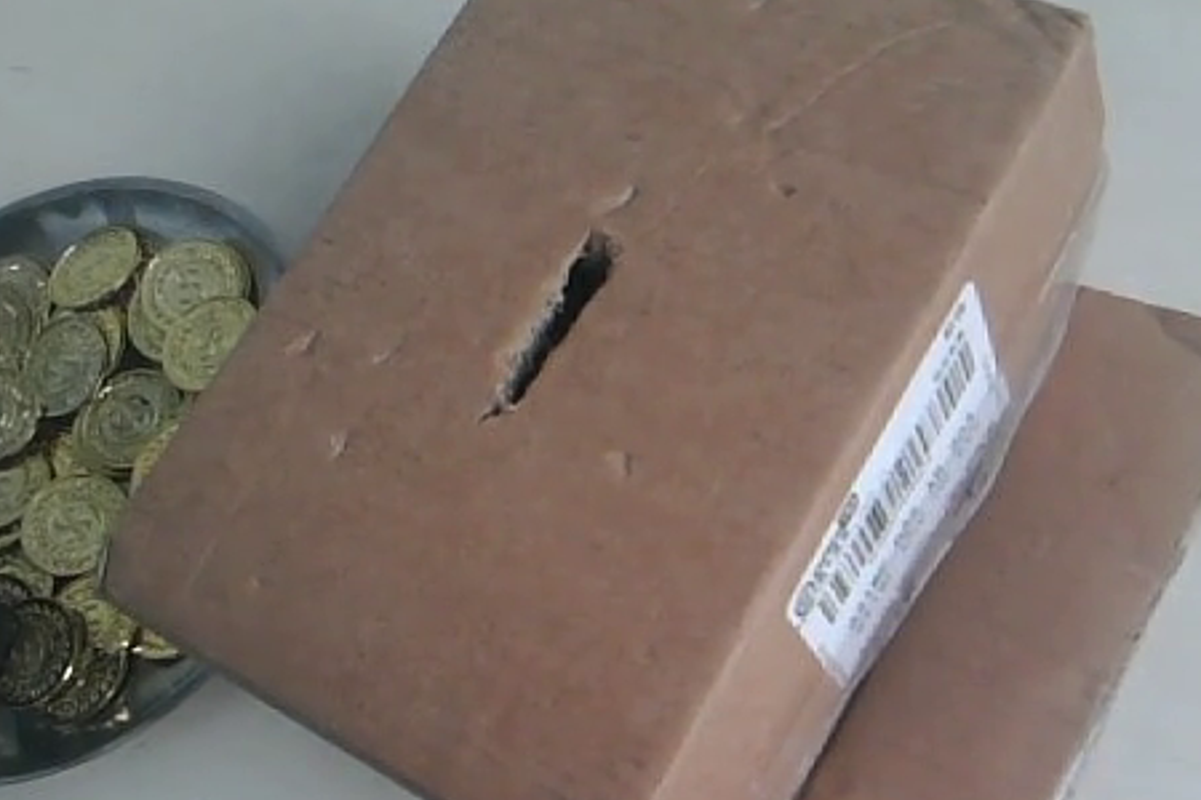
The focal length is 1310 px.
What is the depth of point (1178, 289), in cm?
35.2
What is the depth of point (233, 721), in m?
0.383
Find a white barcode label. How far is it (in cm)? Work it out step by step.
Location: (930, 446)
Endpoints: (816, 653), (989, 337)
Size in pixels = √((989 - 816)² + (653 - 337)²) = 360 px
Real size ≈ 7.6 cm
Depth = focal length × real size / size in pixels = 1310 × 7.6 / 360 = 27.7 cm
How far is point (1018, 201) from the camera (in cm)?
26.1
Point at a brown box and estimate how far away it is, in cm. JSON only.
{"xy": [513, 540], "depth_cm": 25.2}
